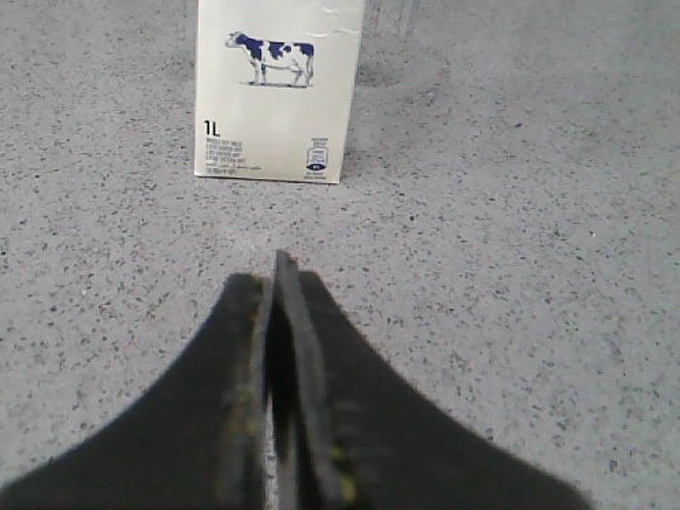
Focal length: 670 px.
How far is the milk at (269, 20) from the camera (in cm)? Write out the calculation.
Actual size ≈ 7.0 cm
Opposite edges: (198, 17), (362, 25)
Size in pixels = √((362 - 198)² + (25 - 17)²) = 164 px
Distance = focal length × actual size / size in pixels = 670 × 7.0 / 164 = 28.6 cm
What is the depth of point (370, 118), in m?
0.398
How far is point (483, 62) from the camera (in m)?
0.466
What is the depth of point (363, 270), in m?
0.296
